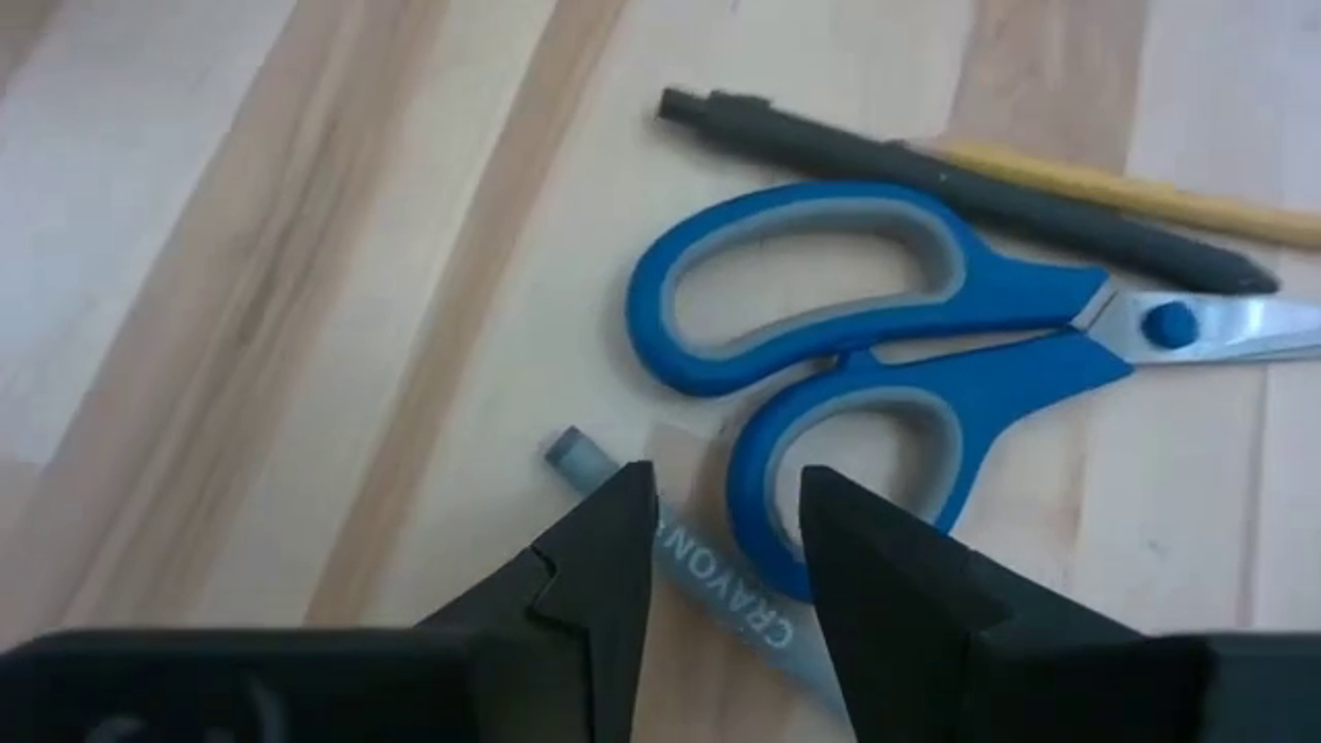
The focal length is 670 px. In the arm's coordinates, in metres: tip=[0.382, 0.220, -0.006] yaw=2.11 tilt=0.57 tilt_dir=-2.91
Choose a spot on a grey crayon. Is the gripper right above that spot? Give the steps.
Grey crayon: at (711, 578)
Going straight down, the gripper lands at: (727, 489)
Gap right in the image ~ -0.003 m
Gap up in the image ~ -0.015 m
Image right, in the arm's axes = (cos(yaw), sin(yaw)) = (cos(2.11), sin(2.11)) = (-0.513, 0.858)
Image up, in the arm's axes = (-sin(yaw), cos(yaw)) = (-0.858, -0.513)
Move = gap right * image right + gap up * image up = -0.003 * (-0.513, 0.858) + (-0.015) * (-0.858, -0.513) = (0.014, 0.005) m
New position = tip + move = (0.382, 0.220) + (0.014, 0.005) = (0.396, 0.225) m
Length of the move = sqrt(0.014**2 + 0.005**2) = 0.015 m
Lined up (within 0.02 m)? 0.015 < 0.02, so yes
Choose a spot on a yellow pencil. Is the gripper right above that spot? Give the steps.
Yellow pencil: at (1117, 190)
Going straight down, the gripper lands at: (727, 489)
Gap right in the image ~ 0.092 m
Gap up in the image ~ 0.064 m
Image right, in the arm's axes = (cos(yaw), sin(yaw)) = (cos(2.11), sin(2.11)) = (-0.513, 0.858)
Image up, in the arm's axes = (-sin(yaw), cos(yaw)) = (-0.858, -0.513)
Move = gap right * image right + gap up * image up = 0.092 * (-0.513, 0.858) + 0.064 * (-0.858, -0.513) = (-0.102, 0.046) m
New position = tip + move = (0.382, 0.220) + (-0.102, 0.046) = (0.280, 0.266) m
Length of the move = sqrt((-0.102)**2 + 0.046**2) = 0.112 m
Lined up (within 0.02 m)? 0.112 >= 0.02, so no
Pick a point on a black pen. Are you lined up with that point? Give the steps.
Black pen: at (931, 176)
Going straight down, the gripper lands at: (727, 489)
Gap right in the image ~ 0.045 m
Gap up in the image ~ 0.061 m
Image right, in the arm's axes = (cos(yaw), sin(yaw)) = (cos(2.11), sin(2.11)) = (-0.513, 0.858)
Image up, in the arm's axes = (-sin(yaw), cos(yaw)) = (-0.858, -0.513)
Move = gap right * image right + gap up * image up = 0.045 * (-0.513, 0.858) + 0.061 * (-0.858, -0.513) = (-0.075, 0.007) m
New position = tip + move = (0.382, 0.220) + (-0.075, 0.007) = (0.307, 0.227) m
Length of the move = sqrt((-0.075)**2 + 0.007**2) = 0.075 m
Lined up (within 0.02 m)? 0.075 >= 0.02, so no
